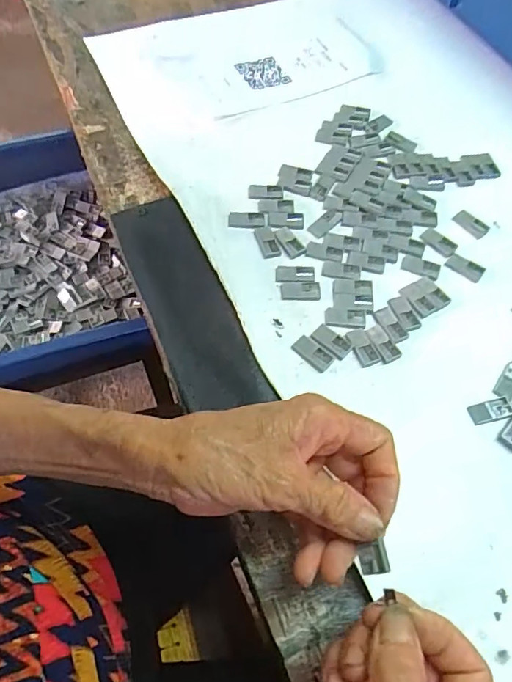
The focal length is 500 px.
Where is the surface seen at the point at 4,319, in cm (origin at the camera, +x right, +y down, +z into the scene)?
(-26.4, -2.3, 52.3)

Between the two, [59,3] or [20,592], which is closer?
[20,592]

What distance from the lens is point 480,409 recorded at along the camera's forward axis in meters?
0.33

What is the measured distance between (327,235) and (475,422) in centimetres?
17.2

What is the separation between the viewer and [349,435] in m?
0.23

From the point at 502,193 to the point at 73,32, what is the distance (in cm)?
44.5

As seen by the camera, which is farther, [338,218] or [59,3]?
[59,3]

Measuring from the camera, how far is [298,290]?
0.36 metres

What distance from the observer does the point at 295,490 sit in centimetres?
21.0

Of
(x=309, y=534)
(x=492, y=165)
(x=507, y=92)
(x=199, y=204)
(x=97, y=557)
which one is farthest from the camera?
(x=507, y=92)

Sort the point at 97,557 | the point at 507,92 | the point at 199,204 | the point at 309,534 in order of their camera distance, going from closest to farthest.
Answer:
the point at 309,534
the point at 97,557
the point at 199,204
the point at 507,92

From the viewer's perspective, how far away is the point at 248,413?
228 mm

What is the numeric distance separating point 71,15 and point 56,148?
0.14 metres

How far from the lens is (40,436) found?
9.40 inches

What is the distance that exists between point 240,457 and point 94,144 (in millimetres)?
336

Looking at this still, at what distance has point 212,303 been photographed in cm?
33.7

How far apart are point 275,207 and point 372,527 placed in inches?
10.11

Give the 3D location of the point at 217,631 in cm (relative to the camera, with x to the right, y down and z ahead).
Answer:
(-3.4, 25.9, 44.4)

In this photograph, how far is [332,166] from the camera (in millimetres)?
421

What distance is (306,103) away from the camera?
18.04 inches

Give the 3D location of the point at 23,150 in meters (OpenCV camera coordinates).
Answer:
(-0.273, -0.224, 0.585)

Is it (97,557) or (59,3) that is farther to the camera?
(59,3)

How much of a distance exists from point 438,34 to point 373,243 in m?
0.29
